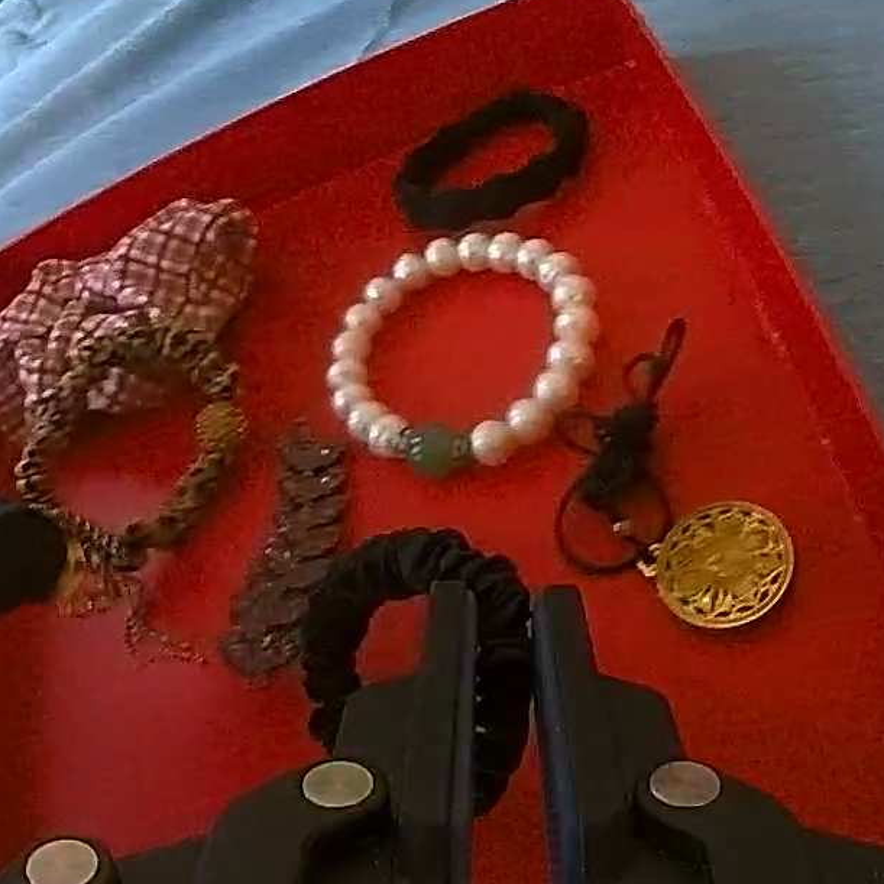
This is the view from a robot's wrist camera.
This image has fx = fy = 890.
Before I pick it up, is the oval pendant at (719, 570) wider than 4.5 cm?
No.
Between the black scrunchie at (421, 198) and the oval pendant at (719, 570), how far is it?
~13.5 cm.
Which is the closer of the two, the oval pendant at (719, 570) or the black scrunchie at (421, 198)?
The oval pendant.
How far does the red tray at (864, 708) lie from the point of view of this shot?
~13.0 cm.
